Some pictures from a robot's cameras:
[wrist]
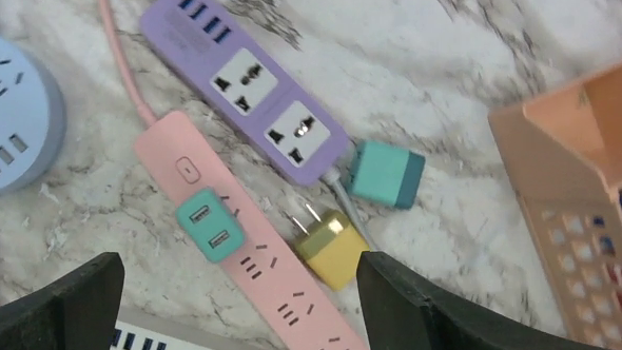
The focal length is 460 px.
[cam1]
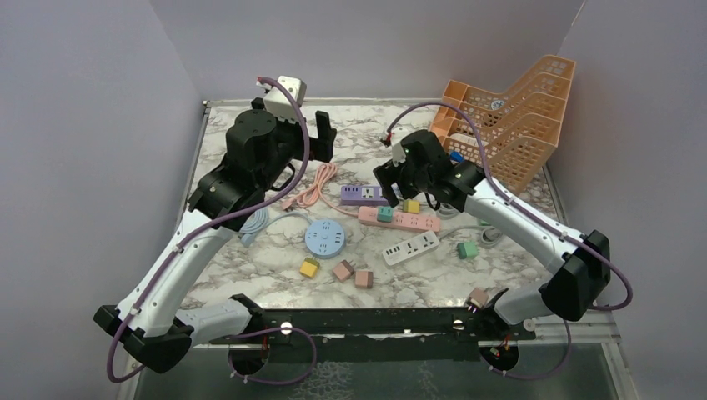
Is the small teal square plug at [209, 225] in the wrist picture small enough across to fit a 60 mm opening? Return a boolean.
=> true
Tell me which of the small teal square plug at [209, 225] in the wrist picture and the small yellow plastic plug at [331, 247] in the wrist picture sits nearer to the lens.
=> The small teal square plug is in front.
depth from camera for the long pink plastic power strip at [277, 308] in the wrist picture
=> I'd say 316 mm.
